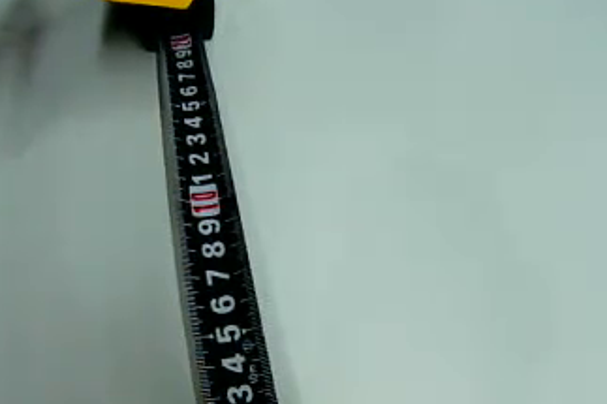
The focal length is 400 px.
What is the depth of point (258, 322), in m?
0.122
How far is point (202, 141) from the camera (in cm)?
14.6
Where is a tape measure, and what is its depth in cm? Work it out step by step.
Location: (228, 352)
Opposite edges: (179, 265), (246, 254)
Size in the image = sqrt((246 - 179)**2 + (265 - 254)**2) = 68 px
Real size ~ 2.2 cm
Distance from the camera = focal length * real size / size in the image = 400 * 2.2 / 68 = 12.9 cm
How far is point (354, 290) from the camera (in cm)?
14.1
